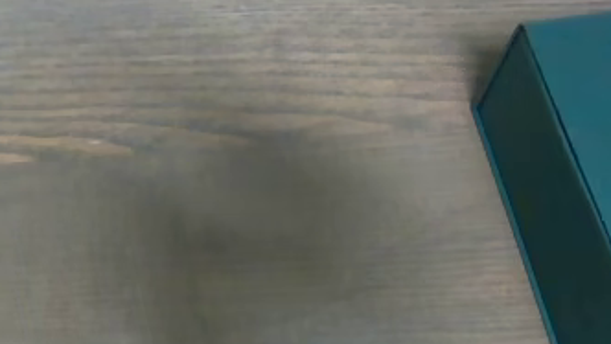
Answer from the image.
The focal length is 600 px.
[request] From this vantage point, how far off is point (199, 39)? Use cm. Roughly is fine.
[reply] 40 centimetres
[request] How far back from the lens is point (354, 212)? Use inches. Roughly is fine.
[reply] 14 inches
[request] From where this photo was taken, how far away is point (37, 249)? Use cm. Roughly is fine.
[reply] 33 centimetres
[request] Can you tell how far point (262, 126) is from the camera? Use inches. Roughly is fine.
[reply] 15 inches
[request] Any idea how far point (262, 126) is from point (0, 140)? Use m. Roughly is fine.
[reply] 0.16 metres
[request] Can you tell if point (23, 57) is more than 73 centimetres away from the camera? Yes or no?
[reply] No
